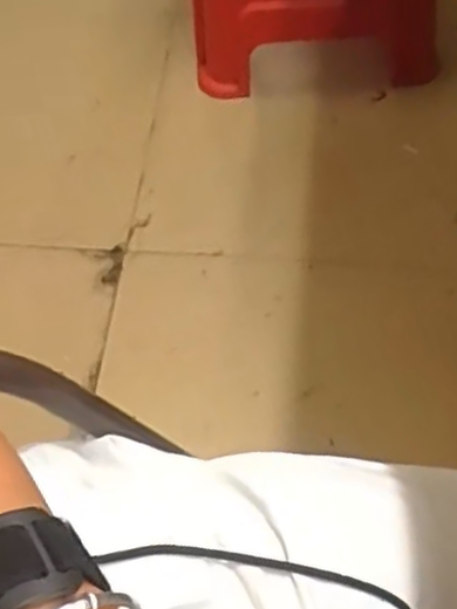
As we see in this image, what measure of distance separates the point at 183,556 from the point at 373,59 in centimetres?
116.6

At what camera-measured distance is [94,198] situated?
154.0 centimetres

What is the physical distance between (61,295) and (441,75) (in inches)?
30.29

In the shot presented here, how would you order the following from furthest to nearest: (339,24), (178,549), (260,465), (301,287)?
(339,24)
(301,287)
(260,465)
(178,549)

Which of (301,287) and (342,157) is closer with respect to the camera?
(301,287)

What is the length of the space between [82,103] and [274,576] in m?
1.250

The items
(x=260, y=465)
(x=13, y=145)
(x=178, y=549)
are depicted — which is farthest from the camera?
(x=13, y=145)

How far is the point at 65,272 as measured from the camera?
1.208m

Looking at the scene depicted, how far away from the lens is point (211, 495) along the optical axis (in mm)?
476

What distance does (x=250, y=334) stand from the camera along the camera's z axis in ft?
3.788

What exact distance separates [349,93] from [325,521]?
1.130 m

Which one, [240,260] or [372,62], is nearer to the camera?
[240,260]

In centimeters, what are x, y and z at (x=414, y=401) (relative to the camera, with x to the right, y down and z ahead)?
(26.1, 13.6, 108.9)

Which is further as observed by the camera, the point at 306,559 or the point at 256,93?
the point at 256,93

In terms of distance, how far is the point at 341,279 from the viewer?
1180 millimetres

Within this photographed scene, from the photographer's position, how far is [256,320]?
1.163 m

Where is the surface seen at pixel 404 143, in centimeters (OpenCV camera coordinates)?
(30.1, -27.4, 133.7)

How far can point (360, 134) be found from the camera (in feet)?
4.653

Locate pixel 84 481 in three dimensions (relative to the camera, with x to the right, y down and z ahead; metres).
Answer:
(-0.082, 0.104, 0.476)

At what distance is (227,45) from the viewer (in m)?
1.419

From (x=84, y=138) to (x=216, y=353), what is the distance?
529mm

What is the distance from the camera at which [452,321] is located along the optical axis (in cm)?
113.7

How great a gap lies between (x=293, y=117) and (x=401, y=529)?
3.688 ft
